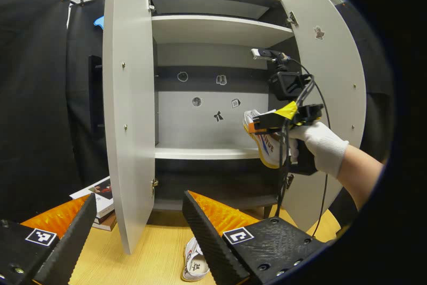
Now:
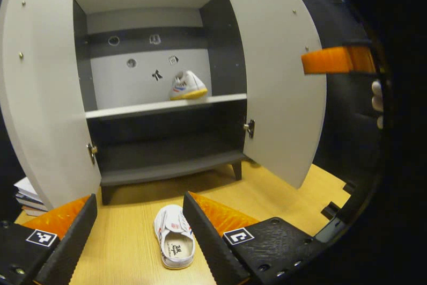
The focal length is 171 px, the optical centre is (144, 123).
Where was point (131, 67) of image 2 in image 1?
[195, 106]
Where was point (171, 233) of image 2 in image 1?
[198, 255]
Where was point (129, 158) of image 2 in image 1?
[179, 188]
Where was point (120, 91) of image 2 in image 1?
[183, 127]
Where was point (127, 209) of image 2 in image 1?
[166, 230]
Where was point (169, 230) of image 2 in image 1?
[198, 253]
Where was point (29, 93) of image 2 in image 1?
[126, 157]
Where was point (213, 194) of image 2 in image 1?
hidden
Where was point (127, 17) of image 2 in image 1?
[197, 54]
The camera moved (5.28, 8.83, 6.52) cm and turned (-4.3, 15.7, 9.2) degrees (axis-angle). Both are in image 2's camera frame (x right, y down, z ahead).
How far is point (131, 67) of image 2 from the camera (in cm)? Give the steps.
Match in image 1: (195, 106)
Lens distortion: too large to triangulate
Estimated depth ≈ 59.2 cm
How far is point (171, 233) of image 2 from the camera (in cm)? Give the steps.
Match in image 1: (198, 255)
Lens distortion: too large to triangulate
Estimated depth ≈ 32.3 cm
